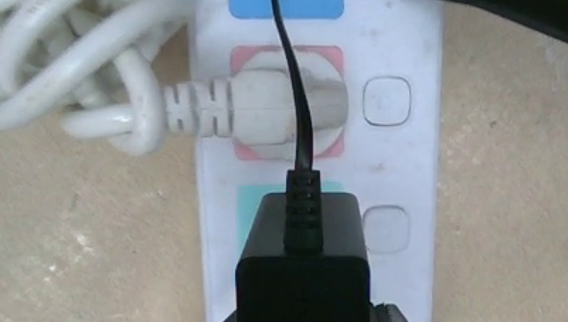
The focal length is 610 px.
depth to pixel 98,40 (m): 0.150
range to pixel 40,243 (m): 0.219
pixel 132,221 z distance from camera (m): 0.220
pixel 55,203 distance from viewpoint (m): 0.217
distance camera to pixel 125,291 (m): 0.225
